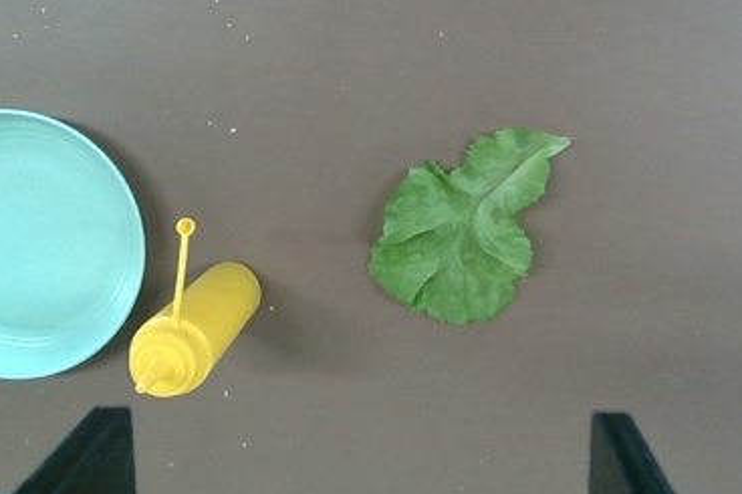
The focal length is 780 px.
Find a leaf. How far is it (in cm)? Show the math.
Location: (452, 249)
Edges: (432, 316), (490, 135)
Size in the image = √((490 − 432)² + (316 − 135)²) = 190 px
Physical size ≈ 14.1 cm
Distance = focal length × physical size / size in the image = 780 × 14.1 / 190 = 57.9 cm
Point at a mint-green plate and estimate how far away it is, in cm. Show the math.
Location: (9, 242)
Edges: (9, 109), (9, 378)
Size in the image = 378 − 109 = 269 px
Physical size ≈ 19.8 cm
Distance = focal length × physical size / size in the image = 780 × 19.8 / 269 = 57.4 cm
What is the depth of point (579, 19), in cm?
56.9
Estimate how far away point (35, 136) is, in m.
0.57
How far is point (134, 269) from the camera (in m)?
0.57
